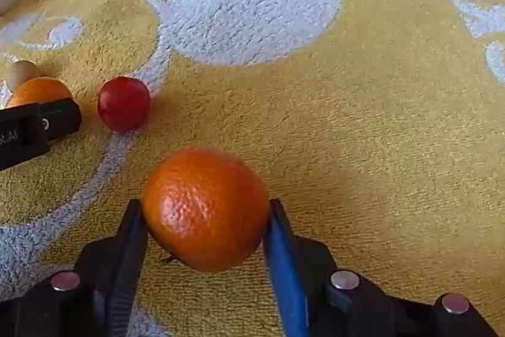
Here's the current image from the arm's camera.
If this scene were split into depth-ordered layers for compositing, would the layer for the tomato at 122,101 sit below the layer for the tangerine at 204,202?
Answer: yes
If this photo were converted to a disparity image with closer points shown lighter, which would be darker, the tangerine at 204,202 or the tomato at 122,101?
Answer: the tomato
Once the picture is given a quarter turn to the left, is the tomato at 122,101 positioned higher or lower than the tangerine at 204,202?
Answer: lower
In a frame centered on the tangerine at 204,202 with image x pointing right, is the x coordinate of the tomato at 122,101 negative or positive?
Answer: negative
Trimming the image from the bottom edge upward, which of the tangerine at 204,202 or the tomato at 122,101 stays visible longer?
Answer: the tomato
